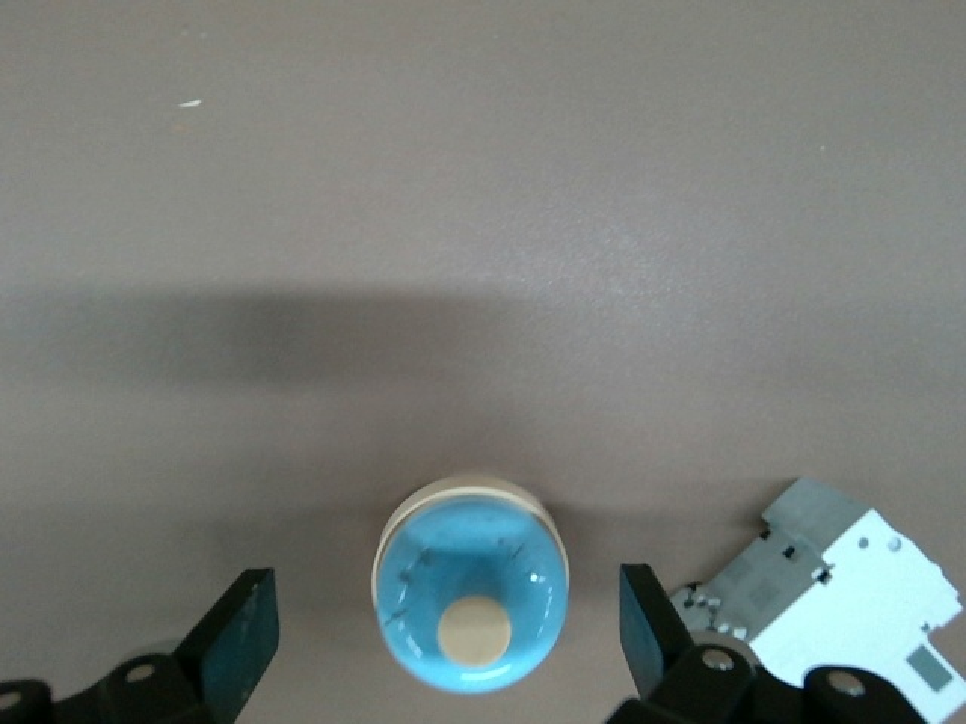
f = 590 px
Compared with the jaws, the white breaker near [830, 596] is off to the right.
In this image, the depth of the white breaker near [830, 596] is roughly 16.7 cm.
